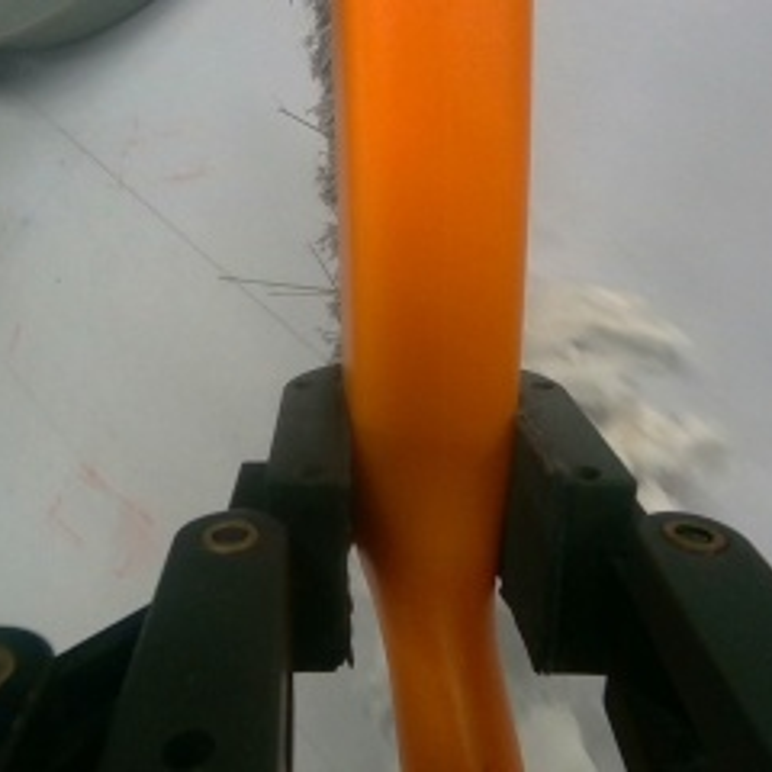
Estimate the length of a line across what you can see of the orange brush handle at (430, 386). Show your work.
Real size ≈ 2.1 cm
Opposite edges: (349, 386), (516, 386)
Size in pixels = 516 - 349 = 167 px
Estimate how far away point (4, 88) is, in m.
0.343
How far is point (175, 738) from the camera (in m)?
0.048
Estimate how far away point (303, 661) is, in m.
0.080
